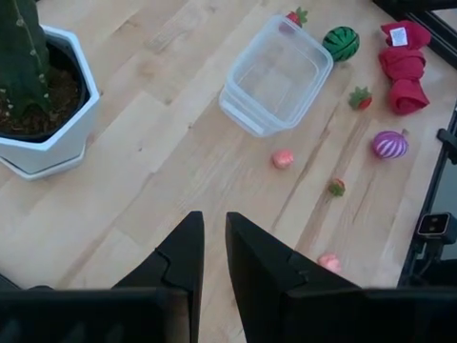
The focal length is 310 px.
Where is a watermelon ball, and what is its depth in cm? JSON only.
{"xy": [342, 39], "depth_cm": 54.9}
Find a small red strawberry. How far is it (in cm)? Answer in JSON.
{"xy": [361, 98], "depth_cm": 56.1}
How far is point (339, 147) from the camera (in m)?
0.537
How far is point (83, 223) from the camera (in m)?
0.393
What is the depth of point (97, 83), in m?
0.448
